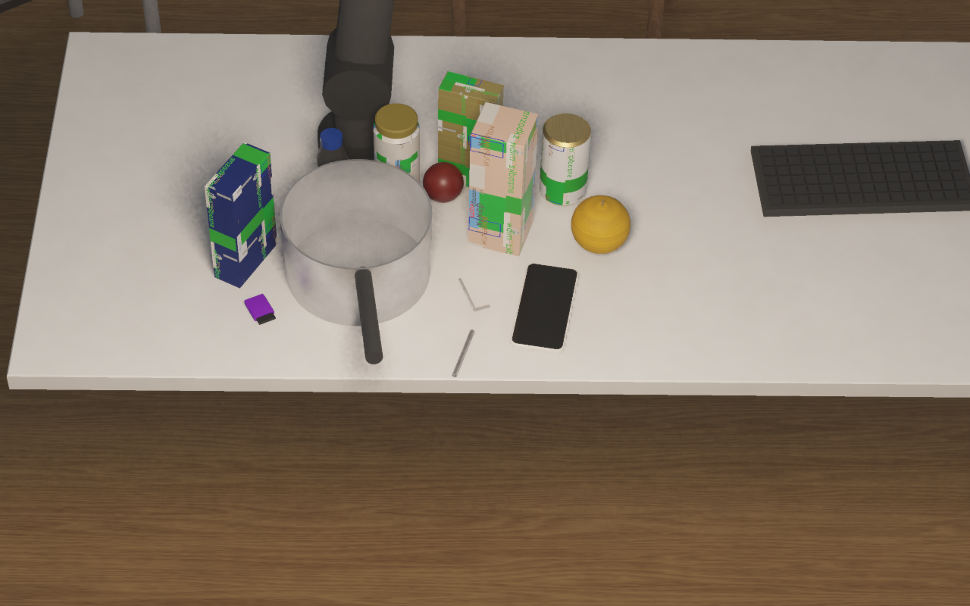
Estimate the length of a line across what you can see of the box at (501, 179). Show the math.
Physical size ≈ 8.9 cm
Opposite edges: (469, 177), (534, 181)
Size in pixels = √((534 - 469)² + (181 - 177)²) = 65 px
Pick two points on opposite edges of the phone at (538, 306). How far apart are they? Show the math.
Physical size ≈ 7.1 cm
Opposite edges: (518, 303), (570, 313)
Size in pixels = √((570 - 518)² + (313 - 303)²) = 53 px
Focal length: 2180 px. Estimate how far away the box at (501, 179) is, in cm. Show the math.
Depth = focal length × physical size / size in pixels = 2180 × 8.9 / 65 = 298.5 cm
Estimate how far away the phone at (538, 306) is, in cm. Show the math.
Depth = focal length × physical size / size in pixels = 2180 × 7.1 / 53 = 292.0 cm
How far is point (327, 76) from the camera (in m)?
2.94
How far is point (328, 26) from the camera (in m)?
4.53
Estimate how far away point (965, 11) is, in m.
4.60
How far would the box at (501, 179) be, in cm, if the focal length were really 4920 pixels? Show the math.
Depth = focal length × physical size / size in pixels = 4920 × 8.9 / 65 = 673.7 cm
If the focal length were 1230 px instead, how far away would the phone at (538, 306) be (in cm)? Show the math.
Depth = focal length × physical size / size in pixels = 1230 × 7.1 / 53 = 164.8 cm
